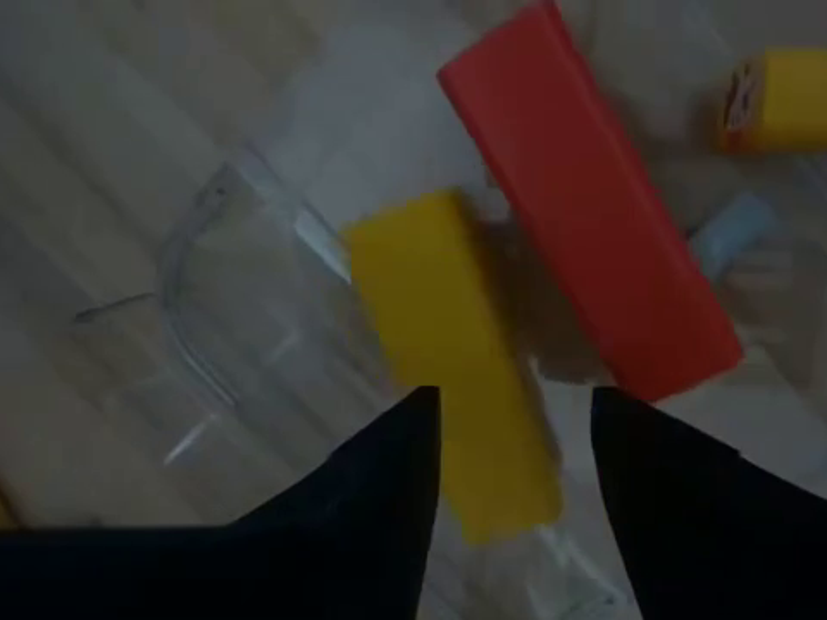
Q: If the yellow block at 453,379 were pushed straight away from the red block at 590,233, which way would it move from the camera's view, left or right?
A: Left.
Q: If the photo were rotated 180 degrees, which side of the yellow block at 453,379 would the red block at 590,233 be on, left or right?
A: Left.
Q: If the image were displayed upside down on a monitor, which of the yellow block at 453,379 or the red block at 590,233 would a viewer see further down the screen?
A: The red block.
